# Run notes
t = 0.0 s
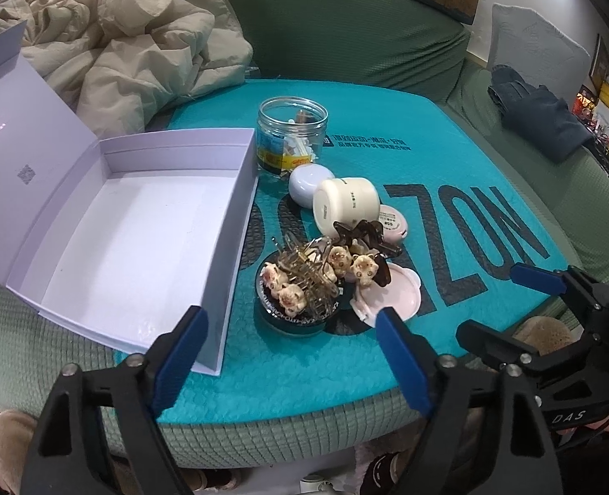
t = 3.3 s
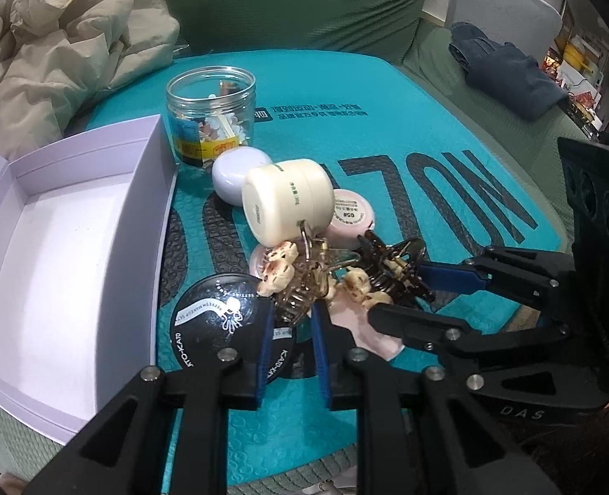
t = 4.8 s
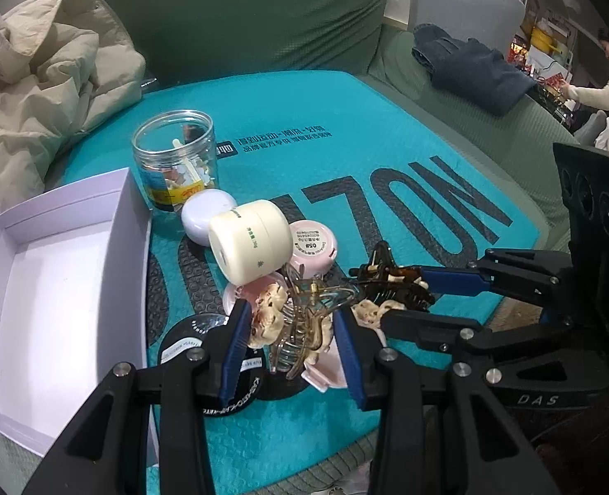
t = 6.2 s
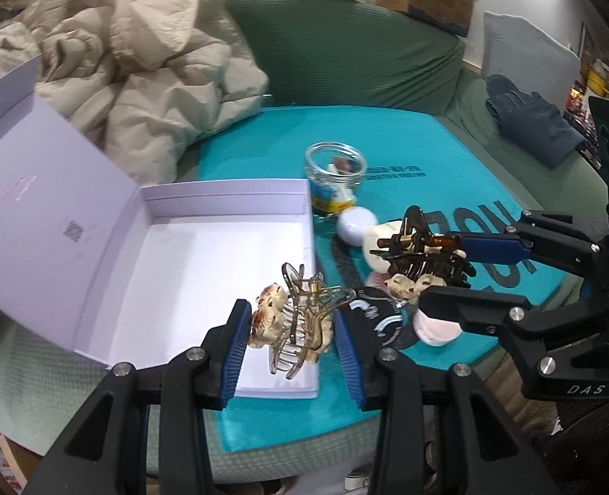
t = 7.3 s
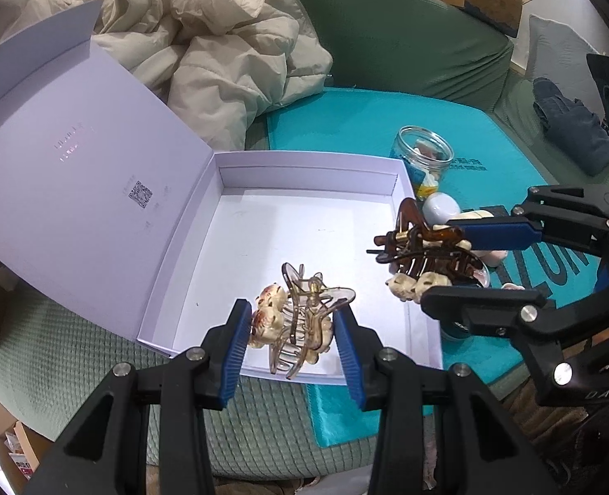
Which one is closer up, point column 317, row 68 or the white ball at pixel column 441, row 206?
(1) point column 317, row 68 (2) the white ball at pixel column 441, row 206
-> (2) the white ball at pixel column 441, row 206
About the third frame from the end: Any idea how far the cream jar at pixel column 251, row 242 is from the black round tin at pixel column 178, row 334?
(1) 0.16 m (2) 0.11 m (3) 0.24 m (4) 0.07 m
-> (4) 0.07 m
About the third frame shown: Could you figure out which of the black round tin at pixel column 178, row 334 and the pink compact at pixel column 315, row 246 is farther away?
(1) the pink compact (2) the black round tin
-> (1) the pink compact
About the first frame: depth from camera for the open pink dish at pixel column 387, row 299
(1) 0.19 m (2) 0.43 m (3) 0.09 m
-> (1) 0.19 m
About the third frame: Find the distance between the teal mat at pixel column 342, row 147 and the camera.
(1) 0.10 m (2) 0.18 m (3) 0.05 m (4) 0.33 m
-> (4) 0.33 m
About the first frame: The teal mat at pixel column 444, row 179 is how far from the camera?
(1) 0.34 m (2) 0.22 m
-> (1) 0.34 m
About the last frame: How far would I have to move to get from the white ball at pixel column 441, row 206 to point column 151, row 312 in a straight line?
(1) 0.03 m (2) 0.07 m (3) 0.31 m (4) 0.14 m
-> (3) 0.31 m
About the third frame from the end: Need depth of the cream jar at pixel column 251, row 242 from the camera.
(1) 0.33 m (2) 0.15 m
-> (2) 0.15 m
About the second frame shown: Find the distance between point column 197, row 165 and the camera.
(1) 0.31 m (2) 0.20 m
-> (2) 0.20 m
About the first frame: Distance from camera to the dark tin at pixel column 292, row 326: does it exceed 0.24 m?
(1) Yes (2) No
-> (2) No
